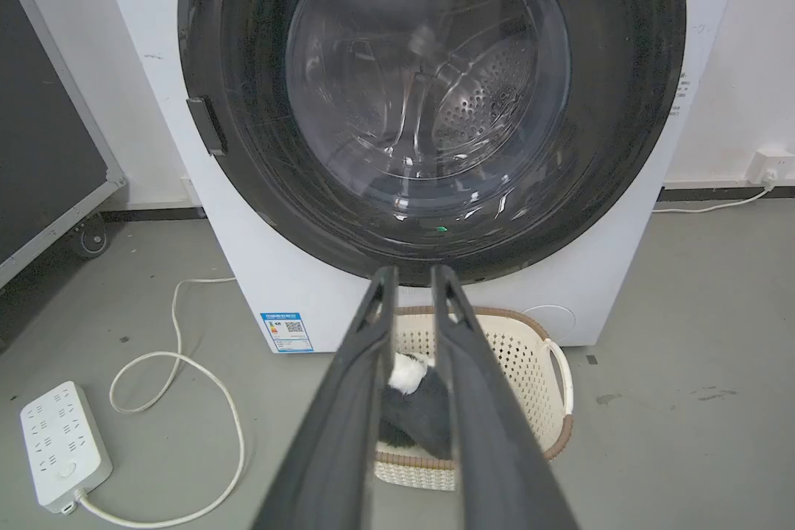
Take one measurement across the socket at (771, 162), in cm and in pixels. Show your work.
Real span ≈ 10.6 cm
Endpoints: (760, 185), (778, 149)
Span in the image = √((778 − 760)² + (185 − 149)²) = 40 px
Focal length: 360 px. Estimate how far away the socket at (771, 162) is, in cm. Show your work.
Distance from the camera = focal length × real span / span in the image = 360 × 10.6 / 40 = 95.4 cm
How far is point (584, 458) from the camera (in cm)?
53.8
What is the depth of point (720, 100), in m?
0.888
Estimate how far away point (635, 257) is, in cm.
88.8
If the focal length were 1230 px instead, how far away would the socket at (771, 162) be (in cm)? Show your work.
Distance from the camera = focal length × real span / span in the image = 1230 × 10.6 / 40 = 325.9 cm
